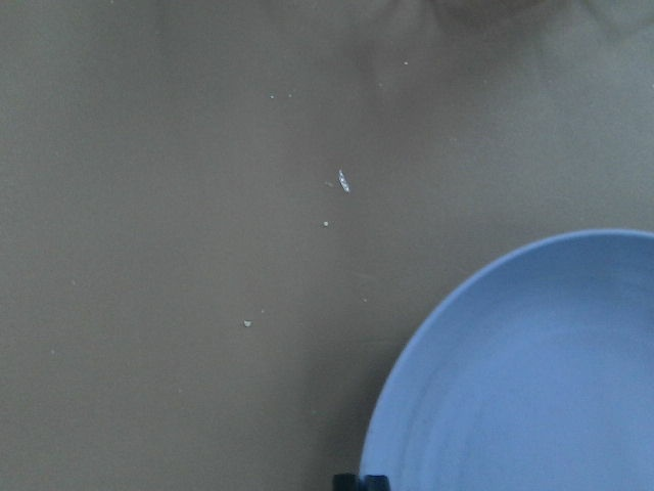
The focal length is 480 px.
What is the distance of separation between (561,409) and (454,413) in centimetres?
4.8

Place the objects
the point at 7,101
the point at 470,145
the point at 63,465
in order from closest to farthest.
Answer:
the point at 63,465
the point at 7,101
the point at 470,145

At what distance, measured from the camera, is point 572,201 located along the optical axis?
0.748 ft

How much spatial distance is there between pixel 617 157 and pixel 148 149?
0.737 feet

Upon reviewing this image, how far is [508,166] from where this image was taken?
22.6 centimetres

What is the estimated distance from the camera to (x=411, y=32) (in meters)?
0.236

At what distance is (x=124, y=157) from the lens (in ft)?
0.638

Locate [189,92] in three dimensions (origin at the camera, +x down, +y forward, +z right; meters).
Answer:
(-0.068, 0.207, -0.060)

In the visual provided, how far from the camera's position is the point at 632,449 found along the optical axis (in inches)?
7.71

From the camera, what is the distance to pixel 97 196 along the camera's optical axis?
18.9cm

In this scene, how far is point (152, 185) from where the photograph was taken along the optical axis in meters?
0.194

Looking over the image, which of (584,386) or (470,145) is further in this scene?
(470,145)

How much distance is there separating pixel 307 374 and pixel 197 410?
1.68 inches

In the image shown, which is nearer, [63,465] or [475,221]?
[63,465]

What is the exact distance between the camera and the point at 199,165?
0.199 metres

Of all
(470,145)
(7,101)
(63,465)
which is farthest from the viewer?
(470,145)

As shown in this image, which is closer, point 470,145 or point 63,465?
point 63,465

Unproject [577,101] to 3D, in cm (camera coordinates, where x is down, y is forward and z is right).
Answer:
(-7.5, 24.3, 12.8)

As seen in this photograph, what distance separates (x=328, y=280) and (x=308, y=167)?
0.051 metres

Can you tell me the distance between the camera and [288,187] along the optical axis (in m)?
0.204

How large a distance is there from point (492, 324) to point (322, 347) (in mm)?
69

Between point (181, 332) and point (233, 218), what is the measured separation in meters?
0.050

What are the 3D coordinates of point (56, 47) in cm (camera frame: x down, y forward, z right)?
(-8.5, 20.1, -11.5)
